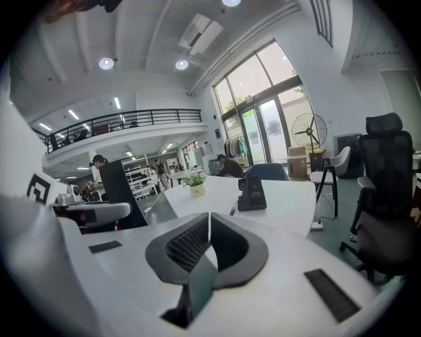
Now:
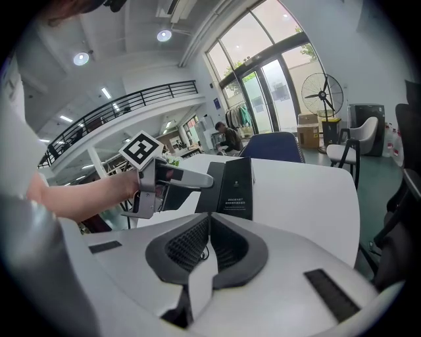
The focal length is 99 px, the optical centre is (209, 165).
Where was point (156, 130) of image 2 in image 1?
[156, 149]
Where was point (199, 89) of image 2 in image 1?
[203, 118]
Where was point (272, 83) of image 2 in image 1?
[268, 120]
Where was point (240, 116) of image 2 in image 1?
[237, 146]
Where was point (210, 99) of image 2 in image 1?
[212, 128]
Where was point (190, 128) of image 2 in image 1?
[188, 152]
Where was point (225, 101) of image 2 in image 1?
[225, 132]
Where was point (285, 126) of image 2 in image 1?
[277, 158]
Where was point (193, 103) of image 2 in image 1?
[196, 129]
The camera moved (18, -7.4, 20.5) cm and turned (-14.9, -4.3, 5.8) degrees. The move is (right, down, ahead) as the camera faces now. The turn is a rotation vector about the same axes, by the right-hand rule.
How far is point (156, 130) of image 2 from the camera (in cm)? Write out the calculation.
Match in image 1: (156, 149)
Lens distortion: too large to triangulate
Estimated depth ≈ 573.1 cm
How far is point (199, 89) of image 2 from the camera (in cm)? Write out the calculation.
Match in image 1: (203, 118)
Lens distortion: too large to triangulate
Estimated depth ≈ 415.0 cm
